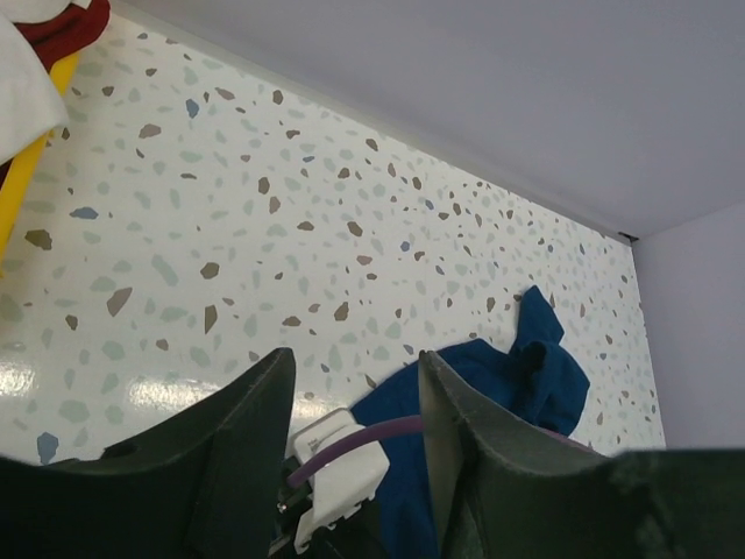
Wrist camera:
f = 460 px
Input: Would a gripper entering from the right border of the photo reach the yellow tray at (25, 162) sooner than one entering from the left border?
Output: No
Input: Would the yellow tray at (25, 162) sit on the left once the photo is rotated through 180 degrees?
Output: No
